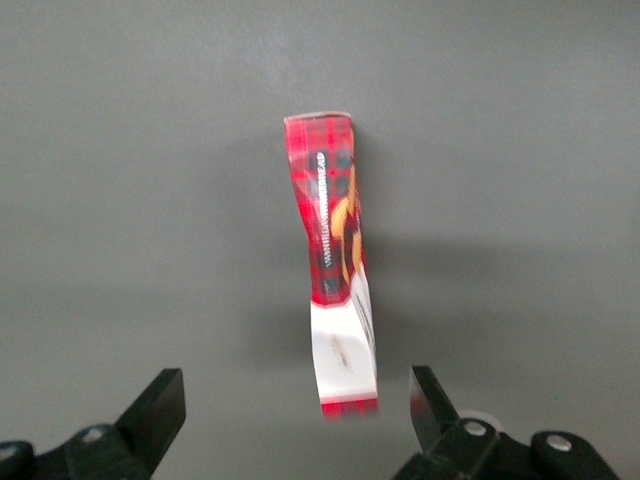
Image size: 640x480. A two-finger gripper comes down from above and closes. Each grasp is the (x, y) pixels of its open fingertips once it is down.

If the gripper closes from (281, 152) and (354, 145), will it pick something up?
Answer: No

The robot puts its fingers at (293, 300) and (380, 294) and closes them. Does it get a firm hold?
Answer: Yes

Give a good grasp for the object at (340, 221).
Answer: [[297, 271], [366, 264]]

